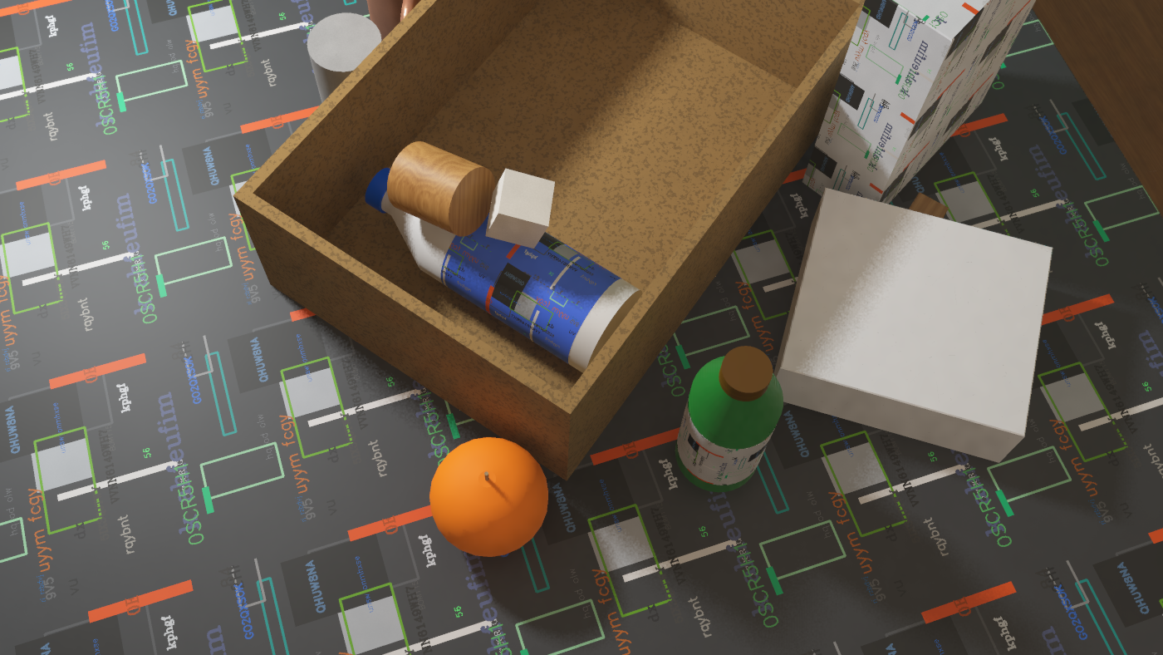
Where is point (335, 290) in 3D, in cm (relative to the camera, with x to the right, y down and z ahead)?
(-16.2, -2.4, 81.2)

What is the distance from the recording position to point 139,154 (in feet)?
3.079

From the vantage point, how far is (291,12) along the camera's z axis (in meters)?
1.002

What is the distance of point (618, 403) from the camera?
84.5 cm

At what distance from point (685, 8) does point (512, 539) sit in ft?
1.509

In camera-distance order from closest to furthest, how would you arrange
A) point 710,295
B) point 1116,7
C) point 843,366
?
point 843,366 → point 710,295 → point 1116,7

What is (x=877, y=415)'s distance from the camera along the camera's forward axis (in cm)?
83.8

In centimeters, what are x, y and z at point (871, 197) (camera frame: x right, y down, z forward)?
(21.0, -9.4, 89.6)

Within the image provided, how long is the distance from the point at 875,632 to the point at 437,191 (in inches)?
15.70

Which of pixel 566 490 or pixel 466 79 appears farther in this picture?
pixel 466 79

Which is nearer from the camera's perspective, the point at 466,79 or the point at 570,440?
the point at 570,440

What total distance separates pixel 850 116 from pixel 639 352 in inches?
8.69

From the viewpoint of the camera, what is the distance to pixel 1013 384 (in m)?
0.818

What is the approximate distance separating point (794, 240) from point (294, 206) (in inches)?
14.30

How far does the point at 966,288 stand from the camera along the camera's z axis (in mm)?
849

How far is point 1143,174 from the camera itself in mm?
1688

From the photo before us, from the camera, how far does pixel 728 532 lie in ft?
2.696
